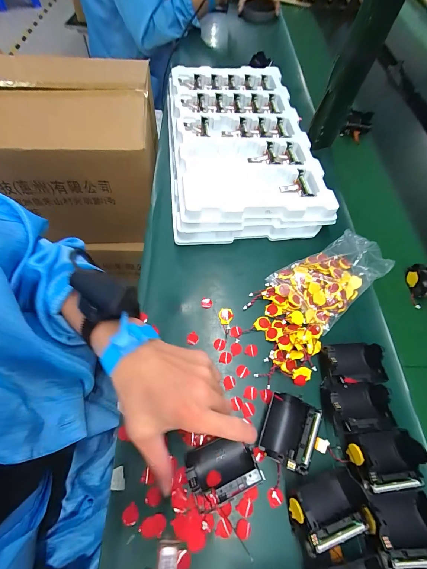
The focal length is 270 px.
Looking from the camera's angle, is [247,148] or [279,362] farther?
[247,148]

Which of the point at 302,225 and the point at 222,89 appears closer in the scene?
the point at 302,225

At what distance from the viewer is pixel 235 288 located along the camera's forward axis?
40.4 centimetres

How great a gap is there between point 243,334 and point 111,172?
1.259 feet

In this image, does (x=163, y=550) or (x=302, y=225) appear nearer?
(x=163, y=550)

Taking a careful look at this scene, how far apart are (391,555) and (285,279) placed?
12.06 inches

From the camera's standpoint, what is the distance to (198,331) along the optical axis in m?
0.37

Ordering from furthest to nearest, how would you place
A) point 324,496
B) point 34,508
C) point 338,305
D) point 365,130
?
point 365,130, point 338,305, point 324,496, point 34,508

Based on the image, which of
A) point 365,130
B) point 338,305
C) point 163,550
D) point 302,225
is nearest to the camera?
point 163,550

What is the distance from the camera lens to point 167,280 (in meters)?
0.41

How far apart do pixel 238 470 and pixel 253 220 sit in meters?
0.33

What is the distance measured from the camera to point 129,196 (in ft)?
1.81

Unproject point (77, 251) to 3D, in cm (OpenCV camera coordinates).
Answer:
(-17.8, -4.3, 35.0)

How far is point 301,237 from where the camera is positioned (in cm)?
45.0

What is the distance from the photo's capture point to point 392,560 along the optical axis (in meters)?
0.25

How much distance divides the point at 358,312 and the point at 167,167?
16.46 inches

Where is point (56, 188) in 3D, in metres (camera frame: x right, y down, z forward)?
(-0.306, -0.186, 0.520)

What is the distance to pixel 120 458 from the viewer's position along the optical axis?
0.977 ft

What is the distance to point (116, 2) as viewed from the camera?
87.3 cm

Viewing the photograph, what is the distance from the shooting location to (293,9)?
87.3 cm

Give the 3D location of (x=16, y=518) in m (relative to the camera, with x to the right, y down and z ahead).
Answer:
(-0.174, 0.207, 0.237)

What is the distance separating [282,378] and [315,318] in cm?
9.5

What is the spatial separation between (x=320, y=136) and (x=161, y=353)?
19.89 inches
